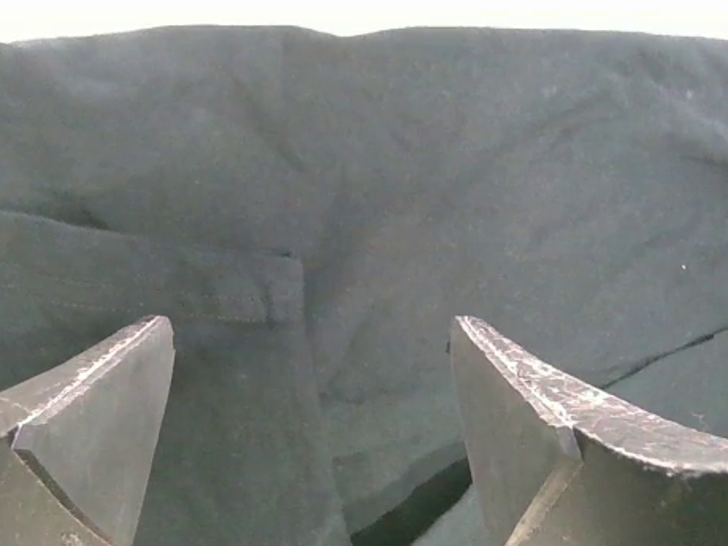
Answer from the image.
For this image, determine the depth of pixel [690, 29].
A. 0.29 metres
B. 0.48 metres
A
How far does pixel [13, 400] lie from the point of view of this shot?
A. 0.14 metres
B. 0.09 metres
B
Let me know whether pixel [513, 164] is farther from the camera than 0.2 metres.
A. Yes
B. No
A
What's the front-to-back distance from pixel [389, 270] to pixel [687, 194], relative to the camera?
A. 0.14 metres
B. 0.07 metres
B
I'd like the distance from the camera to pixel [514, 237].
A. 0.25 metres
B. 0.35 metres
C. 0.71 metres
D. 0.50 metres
A
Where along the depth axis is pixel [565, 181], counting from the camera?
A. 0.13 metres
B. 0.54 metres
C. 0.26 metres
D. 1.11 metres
C
